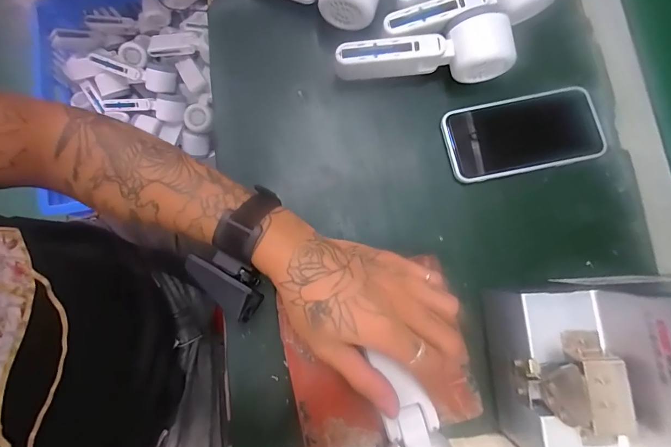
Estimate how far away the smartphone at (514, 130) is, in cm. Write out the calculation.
Edges: (447, 151), (599, 121)
Physical size across the view: about 15.2 cm
Apparent size = sqrt((599 - 447)^2 + (151 - 121)^2) = 155 px
Focal length: about 380 px
Distance = focal length * physical size / apparent size = 380 * 15.2 / 155 = 37.3 cm
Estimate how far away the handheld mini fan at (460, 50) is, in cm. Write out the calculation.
Edges: (338, 76), (513, 36)
Physical size across the view: about 17.4 cm
Apparent size = sqrt((513 - 338)^2 + (76 - 36)^2) = 180 px
Distance = focal length * physical size / apparent size = 380 * 17.4 / 180 = 36.7 cm
